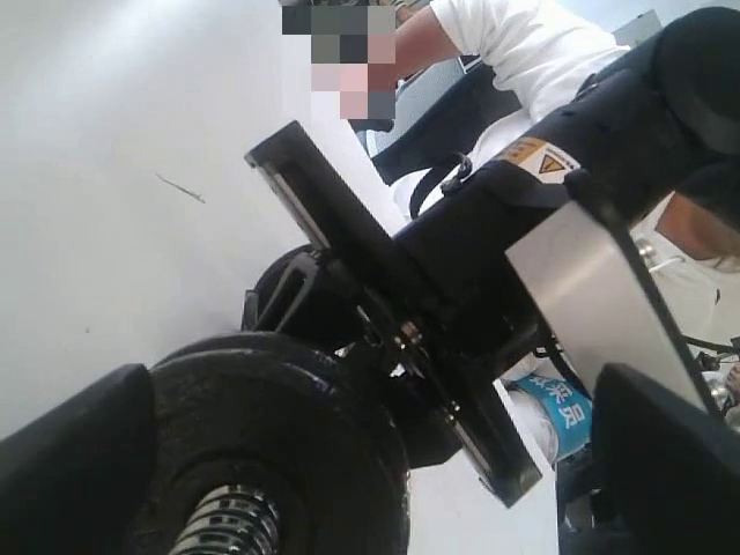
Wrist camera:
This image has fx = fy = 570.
1. Where along the depth axis is the point at [230, 183], counting from the camera, in inches?
13.5 inches
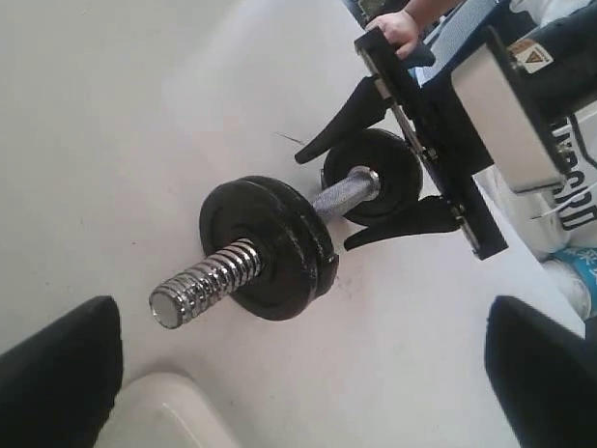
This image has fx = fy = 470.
2. Where along the depth axis is the point at [13, 107], counting from the camera, in inches?
10.8 inches
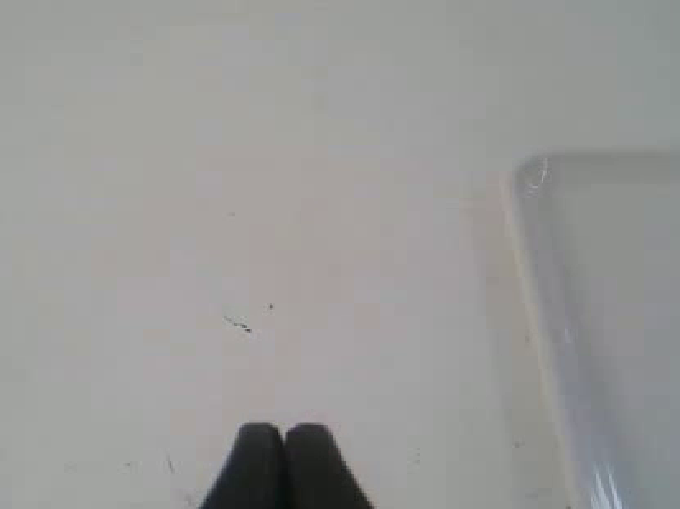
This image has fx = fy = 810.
3. Where along the depth axis is the point at [81, 312], counting from the camera, in inches?
12.7 inches
